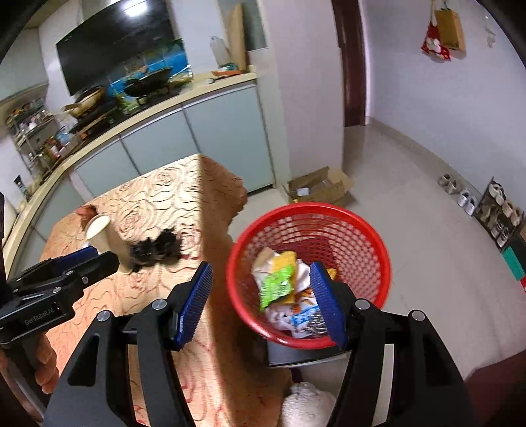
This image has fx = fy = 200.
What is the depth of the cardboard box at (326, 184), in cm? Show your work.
Physical span ≈ 32.8 cm
Endpoints: (288, 183), (352, 186)
Span in the image = √((352 − 288)² + (186 − 183)²) = 64 px
Depth = focal length × physical span / span in the image = 200 × 32.8 / 64 = 102.5 cm
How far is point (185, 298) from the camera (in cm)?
8.0
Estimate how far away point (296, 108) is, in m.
0.754
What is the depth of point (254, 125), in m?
1.020
